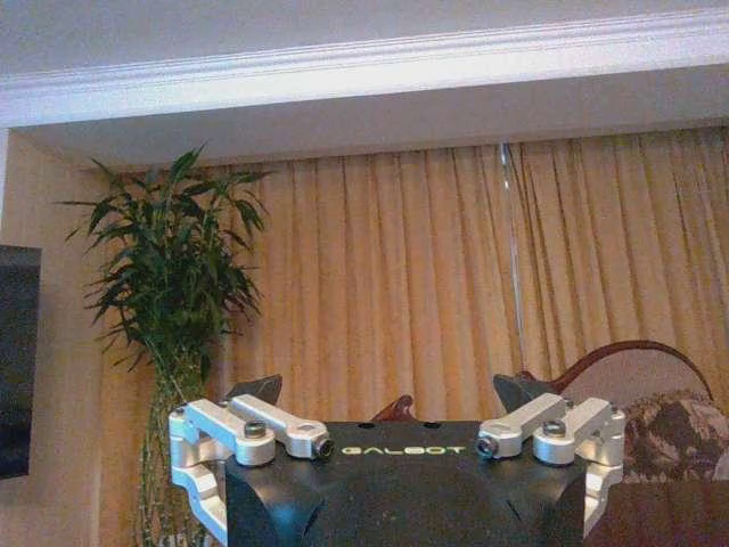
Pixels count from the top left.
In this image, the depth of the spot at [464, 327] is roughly 264 cm.
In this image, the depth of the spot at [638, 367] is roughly 200 cm.
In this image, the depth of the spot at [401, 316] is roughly 266 cm.
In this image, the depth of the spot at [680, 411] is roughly 174 cm.
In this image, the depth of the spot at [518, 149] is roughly 283 cm.
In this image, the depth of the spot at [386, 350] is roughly 264 cm.
